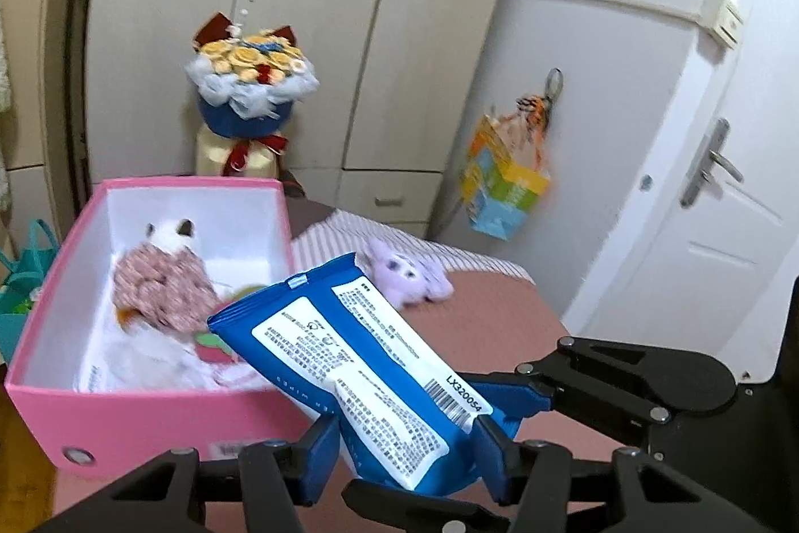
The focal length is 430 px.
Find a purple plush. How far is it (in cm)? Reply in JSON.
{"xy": [406, 280], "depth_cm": 48.1}
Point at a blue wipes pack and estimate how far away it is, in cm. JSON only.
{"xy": [320, 334], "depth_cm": 17.4}
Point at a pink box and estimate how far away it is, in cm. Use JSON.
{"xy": [115, 431], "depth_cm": 21.5}
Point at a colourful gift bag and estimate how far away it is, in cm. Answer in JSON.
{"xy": [501, 190], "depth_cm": 88.4}
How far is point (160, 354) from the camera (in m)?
0.293
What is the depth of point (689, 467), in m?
0.116
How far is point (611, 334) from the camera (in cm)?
100.9
